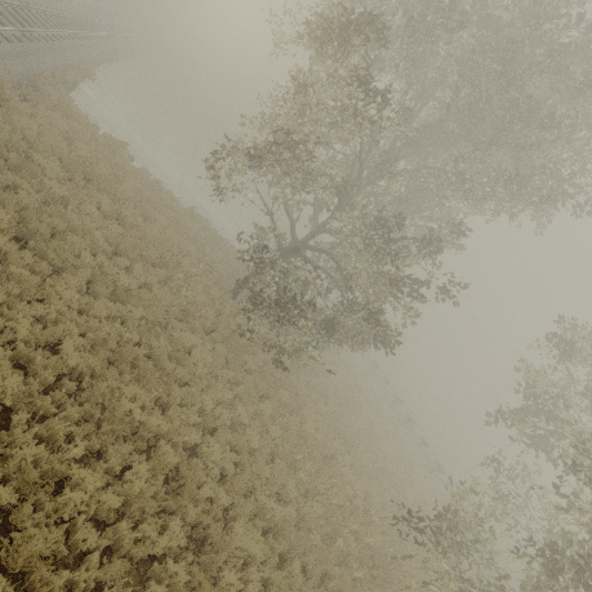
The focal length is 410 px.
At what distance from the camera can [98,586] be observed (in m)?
6.04

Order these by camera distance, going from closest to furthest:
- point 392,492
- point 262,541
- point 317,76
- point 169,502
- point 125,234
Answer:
1. point 169,502
2. point 262,541
3. point 317,76
4. point 125,234
5. point 392,492

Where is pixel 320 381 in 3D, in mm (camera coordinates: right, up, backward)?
(1129, -4164, -20743)

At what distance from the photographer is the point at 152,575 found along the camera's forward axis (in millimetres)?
6829

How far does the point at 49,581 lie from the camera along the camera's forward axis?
529cm

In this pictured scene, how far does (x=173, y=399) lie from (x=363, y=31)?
34.5 ft

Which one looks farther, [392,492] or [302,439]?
[392,492]

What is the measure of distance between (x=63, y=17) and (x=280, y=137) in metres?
27.1

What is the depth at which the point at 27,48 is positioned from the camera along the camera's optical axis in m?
17.2

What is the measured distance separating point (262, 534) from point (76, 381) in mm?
5706

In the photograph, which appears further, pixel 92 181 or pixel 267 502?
pixel 92 181

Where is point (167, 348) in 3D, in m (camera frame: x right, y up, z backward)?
(-3.52, -1.41, -11.00)

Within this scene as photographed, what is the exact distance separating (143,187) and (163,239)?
3.67 meters

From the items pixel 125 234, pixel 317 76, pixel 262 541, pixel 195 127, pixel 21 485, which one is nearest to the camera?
pixel 21 485

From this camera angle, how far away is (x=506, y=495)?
661 inches

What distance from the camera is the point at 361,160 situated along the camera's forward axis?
15360 mm

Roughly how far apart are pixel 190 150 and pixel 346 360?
2778cm

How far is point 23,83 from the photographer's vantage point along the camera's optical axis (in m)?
14.4

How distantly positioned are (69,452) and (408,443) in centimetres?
2546

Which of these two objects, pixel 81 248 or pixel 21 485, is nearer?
pixel 21 485
